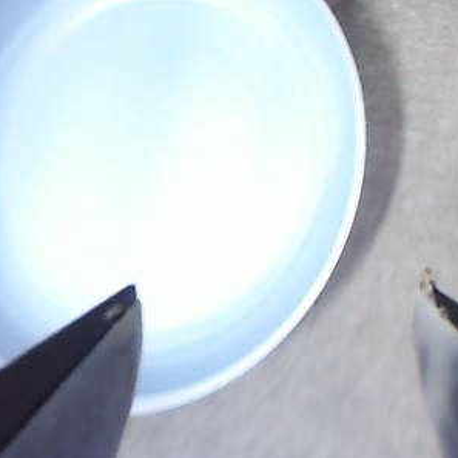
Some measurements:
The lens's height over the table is 269 millimeters.
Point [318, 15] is 22 millimeters above the table.
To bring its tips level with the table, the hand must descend 147 millimeters.
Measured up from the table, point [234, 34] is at 0 millimeters.
